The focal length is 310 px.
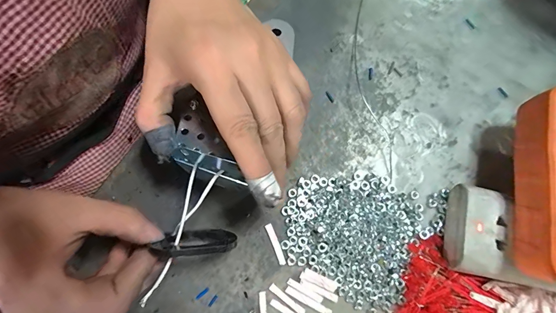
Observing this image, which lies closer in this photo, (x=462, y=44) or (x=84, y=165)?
(x=462, y=44)

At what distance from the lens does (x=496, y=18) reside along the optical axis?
28.6 centimetres

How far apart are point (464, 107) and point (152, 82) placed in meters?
0.25

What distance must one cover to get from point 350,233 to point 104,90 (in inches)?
9.76

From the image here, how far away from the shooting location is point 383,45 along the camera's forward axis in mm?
276

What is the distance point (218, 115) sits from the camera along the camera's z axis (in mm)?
166

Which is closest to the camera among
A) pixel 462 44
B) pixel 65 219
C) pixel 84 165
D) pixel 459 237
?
pixel 65 219

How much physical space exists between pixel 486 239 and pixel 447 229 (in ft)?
0.09

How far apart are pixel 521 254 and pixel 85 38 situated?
0.33 meters

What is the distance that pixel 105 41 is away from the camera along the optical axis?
246 mm

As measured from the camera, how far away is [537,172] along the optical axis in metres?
0.20

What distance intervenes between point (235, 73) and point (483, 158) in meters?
0.22

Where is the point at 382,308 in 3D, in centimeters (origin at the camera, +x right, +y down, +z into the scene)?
(7.9, 11.5, 23.0)

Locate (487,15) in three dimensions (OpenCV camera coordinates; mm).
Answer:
(188, -126, 286)

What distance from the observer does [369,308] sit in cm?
23.1

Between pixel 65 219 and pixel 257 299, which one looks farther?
pixel 257 299

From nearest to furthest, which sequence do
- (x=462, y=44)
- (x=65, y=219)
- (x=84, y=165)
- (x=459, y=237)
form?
(x=65, y=219)
(x=459, y=237)
(x=462, y=44)
(x=84, y=165)

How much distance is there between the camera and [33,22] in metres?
0.19

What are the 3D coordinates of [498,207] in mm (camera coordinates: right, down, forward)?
(157, 37, 222)

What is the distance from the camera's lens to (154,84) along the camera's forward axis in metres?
0.19

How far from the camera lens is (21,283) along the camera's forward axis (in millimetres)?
149

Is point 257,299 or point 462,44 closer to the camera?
point 257,299

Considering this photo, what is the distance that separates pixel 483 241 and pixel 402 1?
8.34 inches
